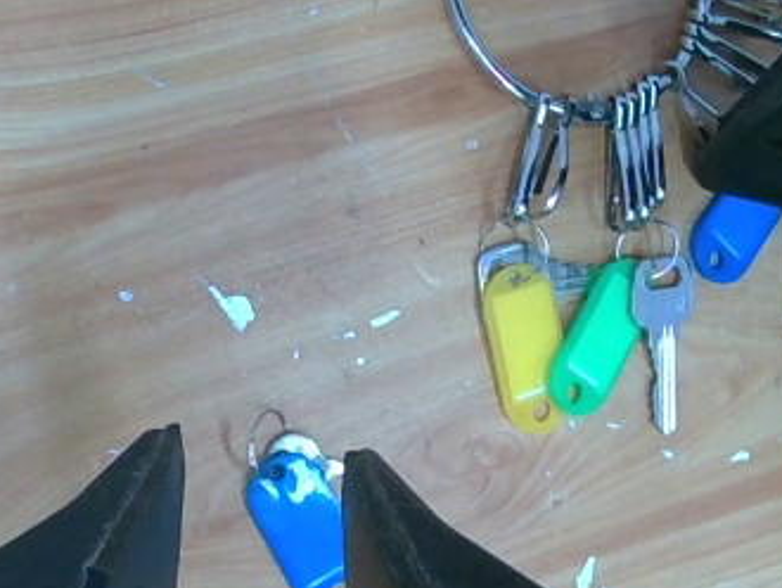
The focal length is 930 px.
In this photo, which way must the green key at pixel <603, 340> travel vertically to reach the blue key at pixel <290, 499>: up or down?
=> Down
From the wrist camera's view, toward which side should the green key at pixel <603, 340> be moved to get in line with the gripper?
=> Left
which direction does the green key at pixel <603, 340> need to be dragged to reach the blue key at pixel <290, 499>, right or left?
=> Left
